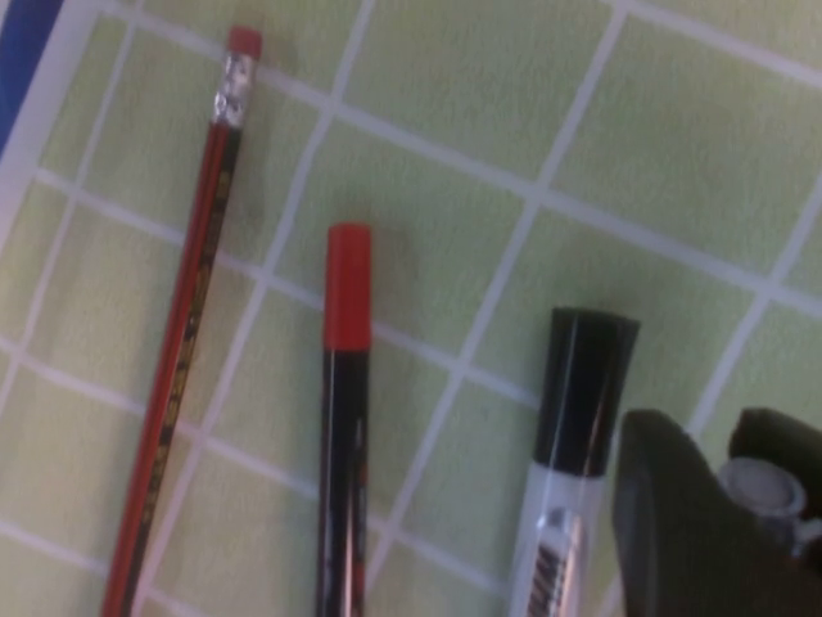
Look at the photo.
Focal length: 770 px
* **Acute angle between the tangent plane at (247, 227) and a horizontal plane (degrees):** 0
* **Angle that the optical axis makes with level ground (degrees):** 79
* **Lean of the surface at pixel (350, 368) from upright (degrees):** 68
